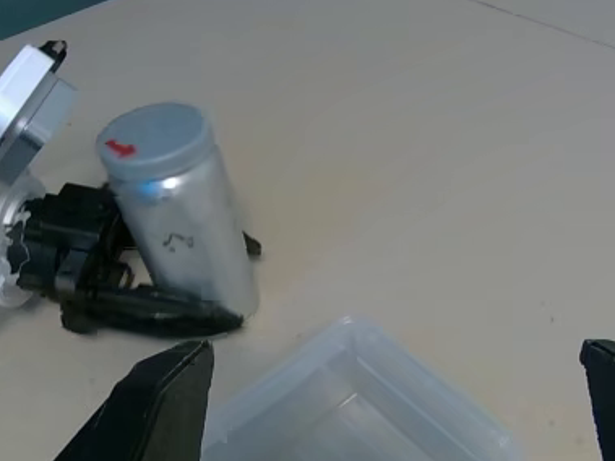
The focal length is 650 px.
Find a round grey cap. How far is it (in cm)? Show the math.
Position in the image: (153, 143)
Edges: (100, 155), (210, 128)
Span in pixels = √((210 - 100)² + (155 - 128)²) = 113 px
True span ≈ 5.0 cm
Distance from the camera = focal length · true span / span in pixels = 650 · 5.0 / 113 = 28.8 cm
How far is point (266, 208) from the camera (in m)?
0.44
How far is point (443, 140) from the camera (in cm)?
48.2
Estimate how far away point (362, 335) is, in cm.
31.0
